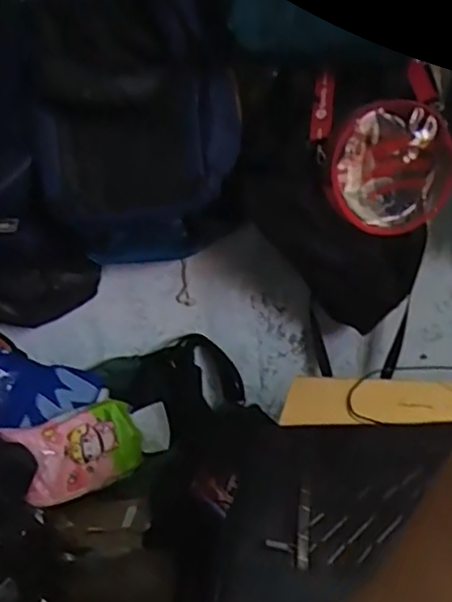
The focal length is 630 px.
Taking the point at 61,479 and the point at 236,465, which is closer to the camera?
the point at 61,479

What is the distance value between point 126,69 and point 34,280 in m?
0.488

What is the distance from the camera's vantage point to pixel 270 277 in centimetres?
131.0

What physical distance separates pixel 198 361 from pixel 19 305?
413 millimetres

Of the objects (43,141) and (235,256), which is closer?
(43,141)

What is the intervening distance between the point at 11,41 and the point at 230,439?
0.910 metres

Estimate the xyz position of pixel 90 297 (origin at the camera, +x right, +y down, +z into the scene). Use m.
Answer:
(-0.296, -0.008, 1.382)

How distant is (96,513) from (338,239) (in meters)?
0.705

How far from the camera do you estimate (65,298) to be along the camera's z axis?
4.496ft

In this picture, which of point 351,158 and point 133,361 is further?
point 133,361

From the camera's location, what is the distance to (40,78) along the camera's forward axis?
102.1 centimetres

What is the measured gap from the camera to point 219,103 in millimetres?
1091

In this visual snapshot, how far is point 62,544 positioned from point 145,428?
0.270 metres

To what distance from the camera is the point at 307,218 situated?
1038 millimetres

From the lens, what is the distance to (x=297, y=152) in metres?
1.023

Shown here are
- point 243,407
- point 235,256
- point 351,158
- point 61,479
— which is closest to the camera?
point 351,158

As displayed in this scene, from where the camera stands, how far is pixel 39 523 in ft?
3.752

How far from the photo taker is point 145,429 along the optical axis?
4.272 feet

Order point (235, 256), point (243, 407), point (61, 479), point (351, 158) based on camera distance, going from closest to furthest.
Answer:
point (351, 158)
point (61, 479)
point (235, 256)
point (243, 407)

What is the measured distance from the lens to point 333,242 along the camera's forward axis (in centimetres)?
106.9

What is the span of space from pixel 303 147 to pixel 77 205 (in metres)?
0.411

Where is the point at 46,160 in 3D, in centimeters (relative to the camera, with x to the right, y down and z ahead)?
(-30.4, -23.7, 107.3)

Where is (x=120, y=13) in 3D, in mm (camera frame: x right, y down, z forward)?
(-177, -481, 1068)
